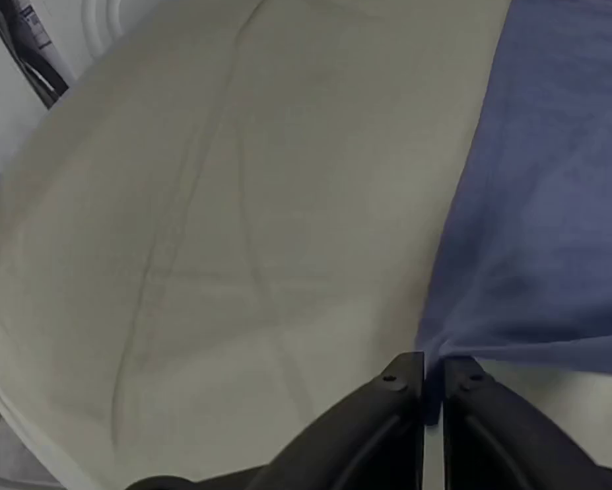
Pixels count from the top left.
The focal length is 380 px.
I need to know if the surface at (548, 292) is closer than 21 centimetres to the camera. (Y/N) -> Y
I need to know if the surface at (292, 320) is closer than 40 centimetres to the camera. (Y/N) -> Y
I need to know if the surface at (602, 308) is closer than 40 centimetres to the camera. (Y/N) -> Y
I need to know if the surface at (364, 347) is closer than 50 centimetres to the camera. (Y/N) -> Y
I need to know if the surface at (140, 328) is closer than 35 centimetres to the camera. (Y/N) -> Y
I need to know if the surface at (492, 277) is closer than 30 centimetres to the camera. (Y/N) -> Y
